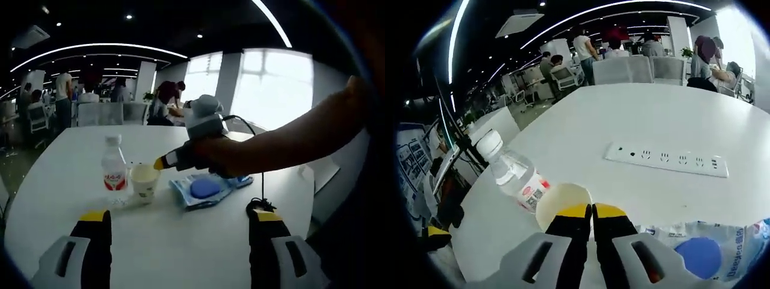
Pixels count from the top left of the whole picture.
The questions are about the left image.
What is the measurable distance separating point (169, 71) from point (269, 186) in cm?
563.6

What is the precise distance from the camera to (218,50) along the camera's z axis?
102.42 inches

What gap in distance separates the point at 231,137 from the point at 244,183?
59.1 centimetres

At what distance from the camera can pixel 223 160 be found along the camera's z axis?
0.191 m

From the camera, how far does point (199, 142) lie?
0.697 ft

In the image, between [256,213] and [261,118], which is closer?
[256,213]

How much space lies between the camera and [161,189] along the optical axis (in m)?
0.344

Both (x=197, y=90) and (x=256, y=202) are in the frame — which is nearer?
(x=256, y=202)

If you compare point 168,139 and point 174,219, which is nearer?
point 174,219

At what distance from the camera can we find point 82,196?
244 millimetres

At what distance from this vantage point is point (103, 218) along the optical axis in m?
0.072

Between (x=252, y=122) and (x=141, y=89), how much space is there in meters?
4.477

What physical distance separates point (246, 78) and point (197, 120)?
2851mm

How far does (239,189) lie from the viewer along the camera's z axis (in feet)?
1.282

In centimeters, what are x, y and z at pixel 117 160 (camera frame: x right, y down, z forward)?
(-13.2, 1.6, 21.7)

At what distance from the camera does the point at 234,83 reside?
2.456m

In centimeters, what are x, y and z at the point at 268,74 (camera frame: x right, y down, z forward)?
(157.8, -149.3, 173.1)
